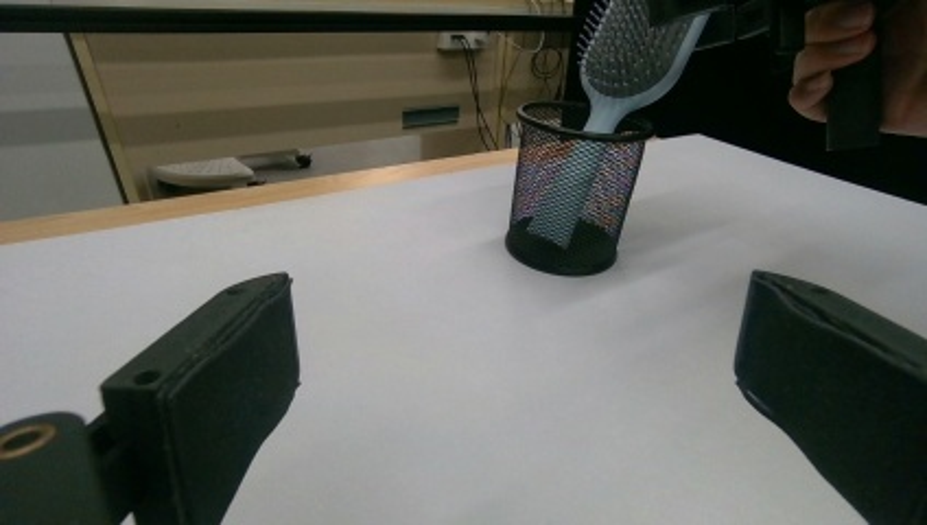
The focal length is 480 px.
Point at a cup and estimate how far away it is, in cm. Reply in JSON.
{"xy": [578, 169], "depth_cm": 29.0}
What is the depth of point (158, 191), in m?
1.745
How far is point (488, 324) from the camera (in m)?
0.274
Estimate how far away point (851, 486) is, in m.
0.069
